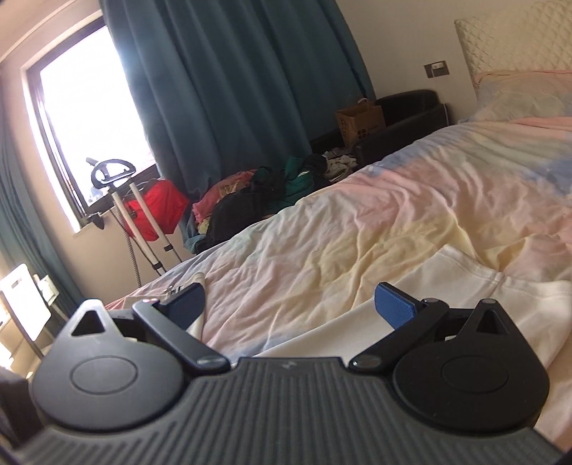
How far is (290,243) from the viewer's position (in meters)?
0.565

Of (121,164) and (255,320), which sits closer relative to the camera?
(255,320)

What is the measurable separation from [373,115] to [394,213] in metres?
1.205

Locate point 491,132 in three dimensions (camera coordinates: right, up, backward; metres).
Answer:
(0.619, 0.278, -0.617)

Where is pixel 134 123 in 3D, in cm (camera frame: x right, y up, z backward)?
(-104.4, 66.2, -147.6)

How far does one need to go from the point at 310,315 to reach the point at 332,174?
40.04 inches

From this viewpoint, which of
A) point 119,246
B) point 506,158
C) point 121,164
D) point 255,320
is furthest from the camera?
point 119,246

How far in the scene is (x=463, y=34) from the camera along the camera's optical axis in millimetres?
806

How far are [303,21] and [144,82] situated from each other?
1.128 metres

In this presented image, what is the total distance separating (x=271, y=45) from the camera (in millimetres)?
1473

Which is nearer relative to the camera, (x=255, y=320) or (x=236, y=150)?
(x=255, y=320)

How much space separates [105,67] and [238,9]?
1.001m

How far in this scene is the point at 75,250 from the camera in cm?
142.1

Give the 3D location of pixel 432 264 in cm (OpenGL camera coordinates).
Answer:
(20.1, -6.0, -33.9)

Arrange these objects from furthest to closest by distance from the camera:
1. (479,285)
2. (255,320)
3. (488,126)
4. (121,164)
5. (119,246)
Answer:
(119,246) > (121,164) > (488,126) > (255,320) > (479,285)

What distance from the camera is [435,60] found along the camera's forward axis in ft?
3.631

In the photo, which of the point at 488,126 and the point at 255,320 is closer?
the point at 255,320

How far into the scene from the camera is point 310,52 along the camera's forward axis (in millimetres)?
1537

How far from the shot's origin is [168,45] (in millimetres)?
1245

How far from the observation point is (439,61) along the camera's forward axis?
42.73 inches

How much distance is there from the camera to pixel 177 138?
1417 mm

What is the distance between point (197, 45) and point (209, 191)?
941 mm

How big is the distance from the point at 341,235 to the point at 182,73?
1430 mm
